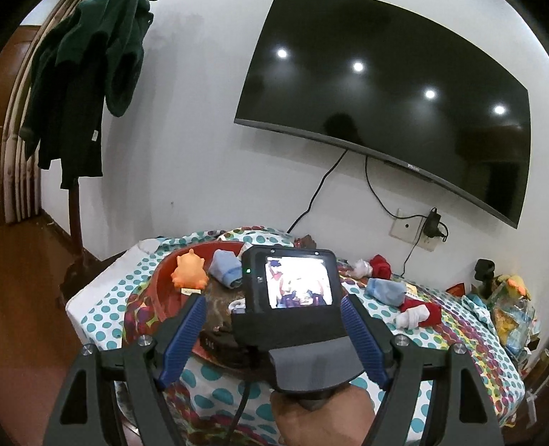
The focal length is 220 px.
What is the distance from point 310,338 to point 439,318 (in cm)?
40.8

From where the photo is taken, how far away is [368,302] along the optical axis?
0.427m

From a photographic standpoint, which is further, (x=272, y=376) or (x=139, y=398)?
(x=272, y=376)

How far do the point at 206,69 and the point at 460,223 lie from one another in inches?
40.04

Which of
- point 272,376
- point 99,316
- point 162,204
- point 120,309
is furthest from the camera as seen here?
point 162,204

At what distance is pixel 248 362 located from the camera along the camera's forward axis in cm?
13.9

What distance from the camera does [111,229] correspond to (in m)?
0.915

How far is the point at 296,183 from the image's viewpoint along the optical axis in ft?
2.103

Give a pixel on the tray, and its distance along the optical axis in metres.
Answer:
[162,285], 0.292 metres

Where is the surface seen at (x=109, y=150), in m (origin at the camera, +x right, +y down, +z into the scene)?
(-0.816, -0.374, 0.819)

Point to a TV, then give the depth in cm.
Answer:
[383,96], 43.4 cm

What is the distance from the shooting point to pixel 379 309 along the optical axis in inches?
15.98

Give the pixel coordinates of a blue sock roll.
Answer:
(385, 290)

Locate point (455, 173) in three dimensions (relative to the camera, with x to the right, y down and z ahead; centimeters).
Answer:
(47.7, -13.9, 42.1)

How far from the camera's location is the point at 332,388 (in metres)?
0.111

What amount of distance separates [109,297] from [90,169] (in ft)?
1.855

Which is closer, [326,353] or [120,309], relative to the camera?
[326,353]

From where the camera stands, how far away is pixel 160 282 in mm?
285

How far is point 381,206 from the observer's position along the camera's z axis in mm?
588

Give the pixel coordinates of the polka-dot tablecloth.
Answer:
(455, 331)

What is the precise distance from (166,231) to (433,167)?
0.929 meters
